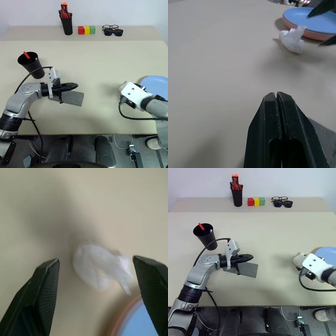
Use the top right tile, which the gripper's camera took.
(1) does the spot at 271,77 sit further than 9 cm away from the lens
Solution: yep
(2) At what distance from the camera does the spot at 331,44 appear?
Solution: 0.229 m
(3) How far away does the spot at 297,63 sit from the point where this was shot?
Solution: 0.255 m
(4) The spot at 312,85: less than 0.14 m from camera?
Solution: nope
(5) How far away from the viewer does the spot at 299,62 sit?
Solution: 0.257 m
